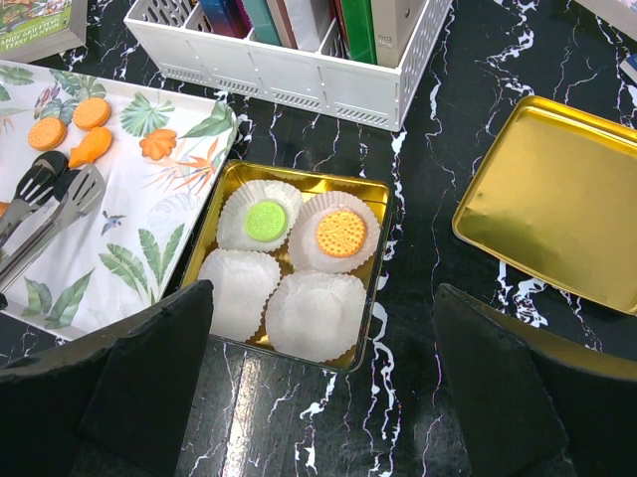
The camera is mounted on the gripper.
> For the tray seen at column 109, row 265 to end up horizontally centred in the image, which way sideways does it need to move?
right
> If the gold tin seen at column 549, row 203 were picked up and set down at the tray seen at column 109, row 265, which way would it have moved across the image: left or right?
left
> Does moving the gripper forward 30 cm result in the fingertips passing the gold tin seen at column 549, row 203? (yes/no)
Yes
